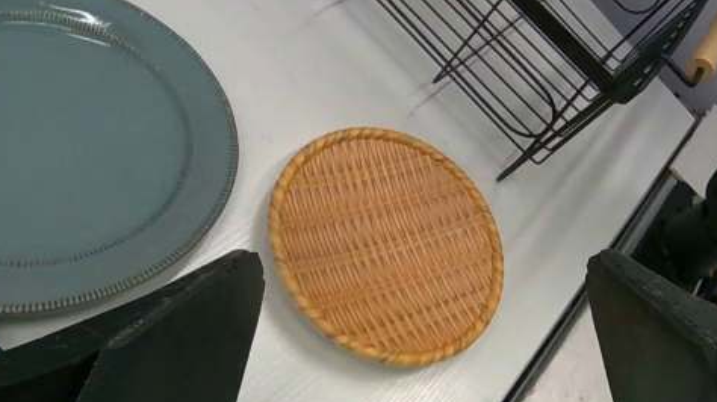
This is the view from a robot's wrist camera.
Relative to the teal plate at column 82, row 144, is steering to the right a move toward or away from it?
away from
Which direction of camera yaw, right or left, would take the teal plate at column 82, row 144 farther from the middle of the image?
right
